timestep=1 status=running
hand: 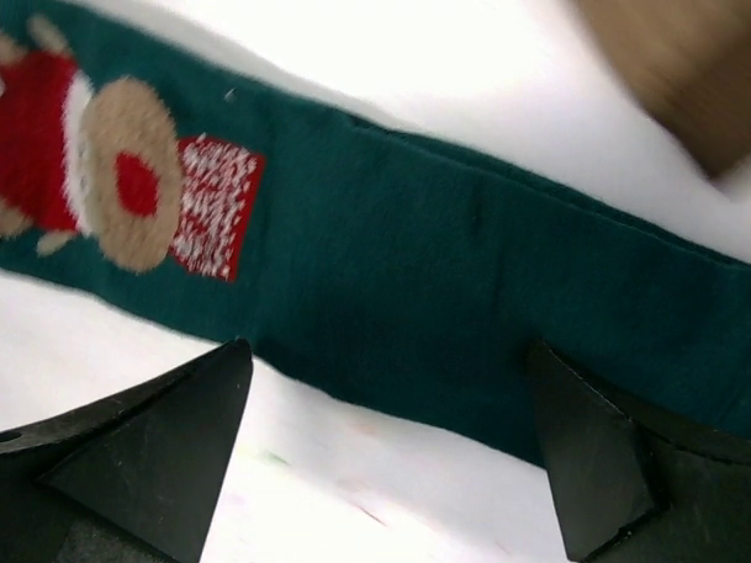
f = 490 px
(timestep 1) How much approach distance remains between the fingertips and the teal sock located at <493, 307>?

0.2in.

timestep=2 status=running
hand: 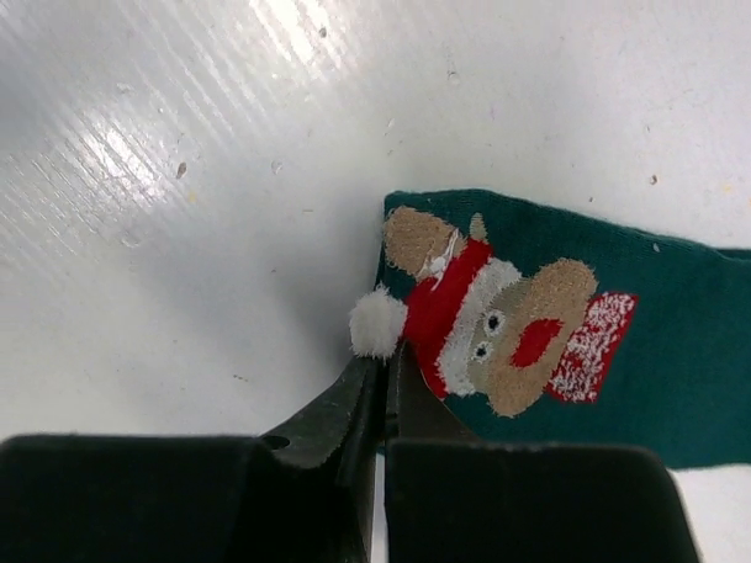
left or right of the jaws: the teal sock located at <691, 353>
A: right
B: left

A: right

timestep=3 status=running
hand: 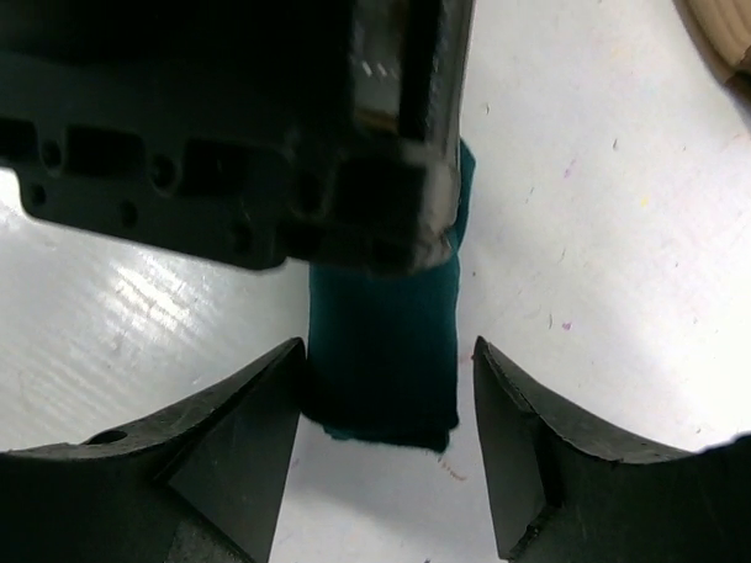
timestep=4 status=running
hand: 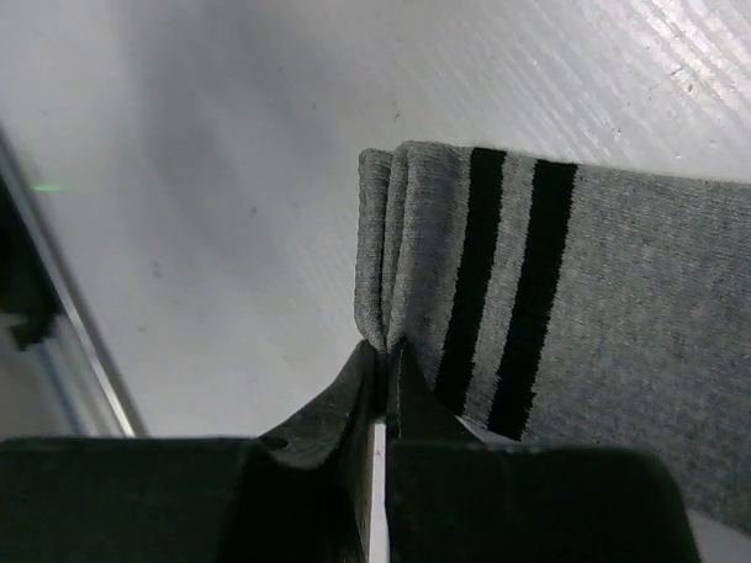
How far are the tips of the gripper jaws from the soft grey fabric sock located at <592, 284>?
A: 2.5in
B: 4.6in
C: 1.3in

A: 2.5in

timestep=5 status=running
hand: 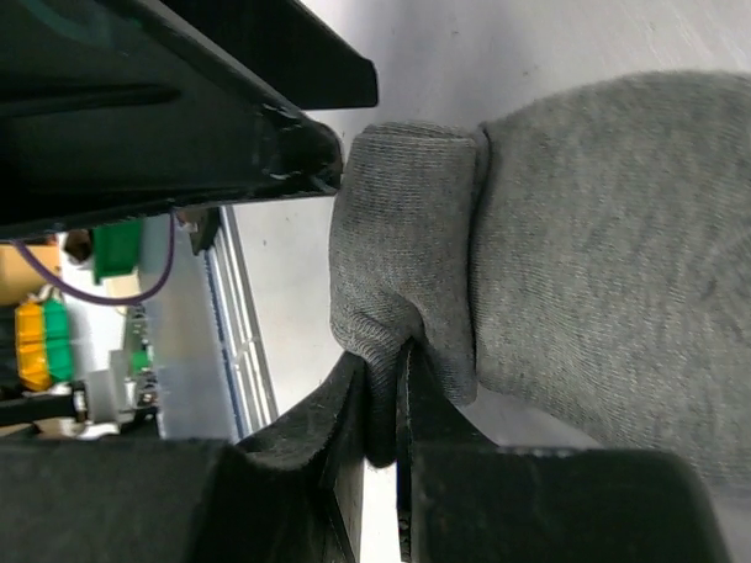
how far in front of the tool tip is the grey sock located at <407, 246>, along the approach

0.4in.

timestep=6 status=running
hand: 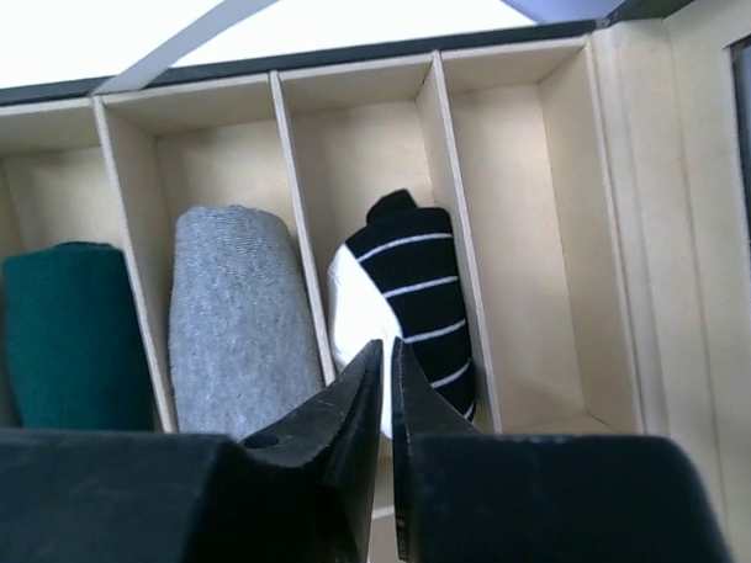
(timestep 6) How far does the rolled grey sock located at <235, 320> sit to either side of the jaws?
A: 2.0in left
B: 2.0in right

A: 2.0in left

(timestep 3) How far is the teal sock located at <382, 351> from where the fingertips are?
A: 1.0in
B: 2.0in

A: 1.0in

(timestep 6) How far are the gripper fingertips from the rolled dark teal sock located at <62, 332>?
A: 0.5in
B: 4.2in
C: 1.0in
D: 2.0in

B: 4.2in

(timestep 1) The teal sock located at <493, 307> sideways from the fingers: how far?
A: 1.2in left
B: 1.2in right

B: 1.2in right

